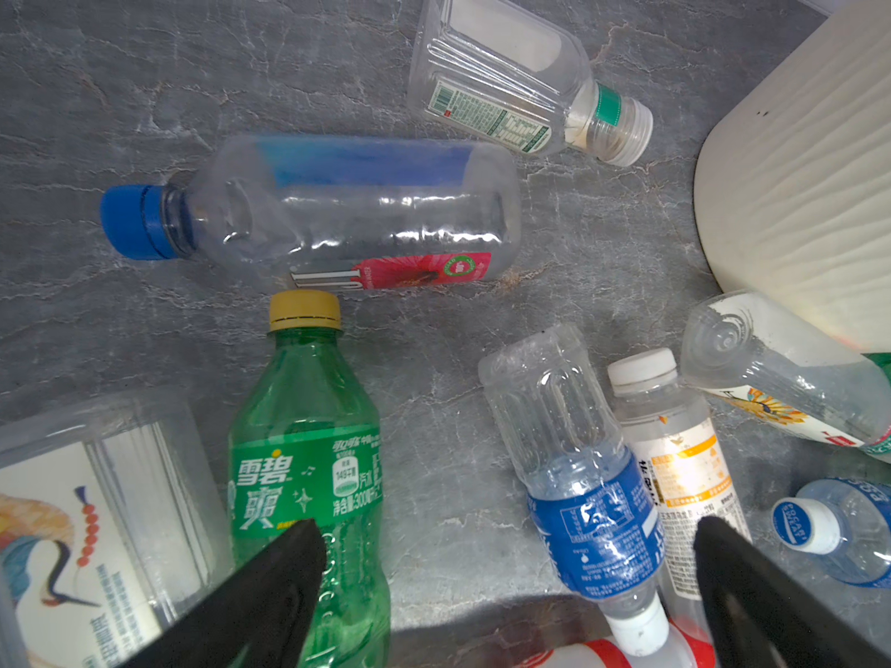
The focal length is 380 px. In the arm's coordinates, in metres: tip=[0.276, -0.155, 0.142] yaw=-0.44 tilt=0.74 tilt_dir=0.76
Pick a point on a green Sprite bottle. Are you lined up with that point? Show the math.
Green Sprite bottle: at (306, 451)
Going straight down, the gripper lands at: (423, 475)
Error right in the picture ~ -0.055 m
Error up in the picture ~ 0.017 m
Picture right, in the arm's axes = (cos(yaw), sin(yaw)) = (cos(-0.44), sin(-0.44)) = (0.905, -0.426)
Picture up, in the arm's axes = (-sin(yaw), cos(yaw)) = (0.426, 0.905)
Move = error right * picture right + error up * picture up = -0.055 * (0.905, -0.426) + 0.017 * (0.426, 0.905) = (-0.043, 0.039) m
Goal = tip + move = (0.276, -0.155) + (-0.043, 0.039) = (0.233, -0.116) m
Distance to move = sqrt((-0.043)**2 + 0.039**2) = 0.058 m
Lined up (within 0.02 m)? 0.058 >= 0.02, so no
